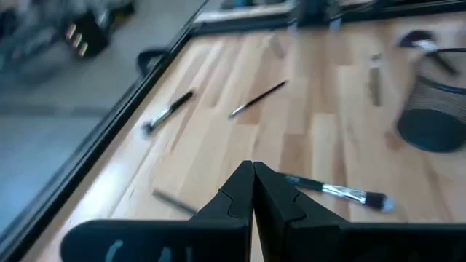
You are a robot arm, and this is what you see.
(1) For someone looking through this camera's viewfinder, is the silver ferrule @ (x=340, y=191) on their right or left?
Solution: right
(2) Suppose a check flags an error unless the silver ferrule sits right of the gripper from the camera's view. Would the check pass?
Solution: yes
